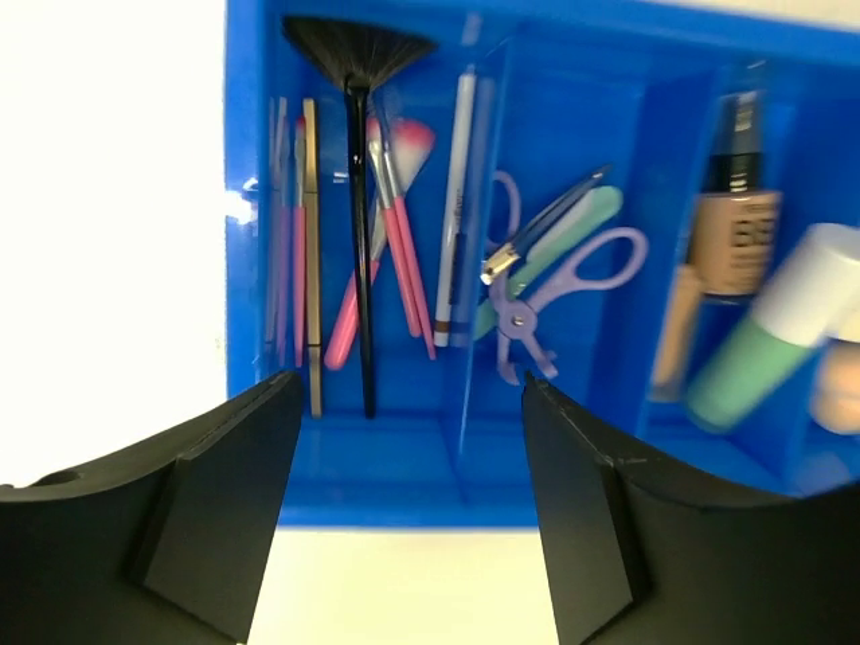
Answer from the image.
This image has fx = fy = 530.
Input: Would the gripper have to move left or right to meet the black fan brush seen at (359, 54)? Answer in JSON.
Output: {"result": "left"}
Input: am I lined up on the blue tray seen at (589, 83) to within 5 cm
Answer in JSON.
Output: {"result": false}
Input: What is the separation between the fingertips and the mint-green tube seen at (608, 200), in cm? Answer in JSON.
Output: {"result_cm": 16.4}
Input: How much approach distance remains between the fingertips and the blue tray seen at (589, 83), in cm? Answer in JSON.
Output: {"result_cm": 16.9}
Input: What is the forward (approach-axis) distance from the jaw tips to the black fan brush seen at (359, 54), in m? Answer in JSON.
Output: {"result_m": 0.130}
